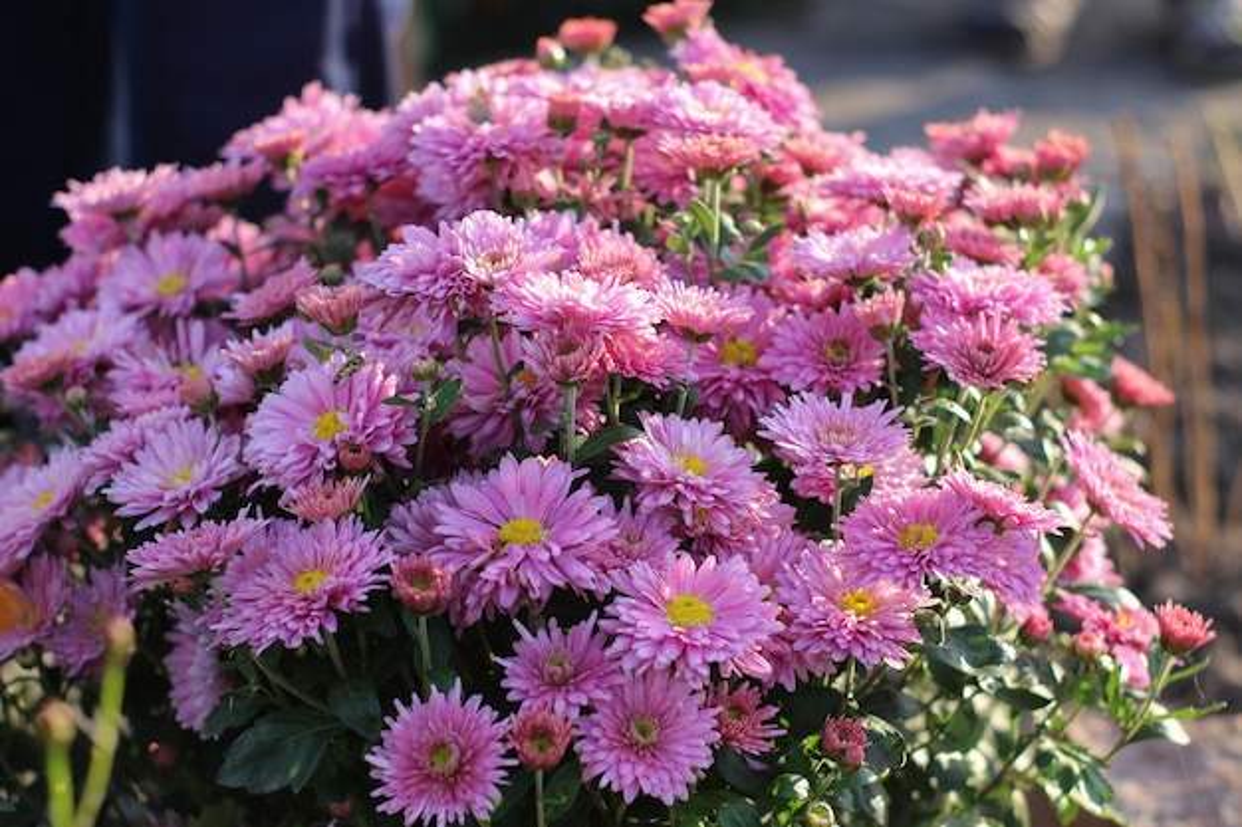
Q: Width of the green leaf at [278, 752] please. Give it in centimeters.
A: 2.5 cm
Q: In this image, is the chrysanthemum bloom at [520, 536] narrower than 4 cm? (Y/N)
A: N
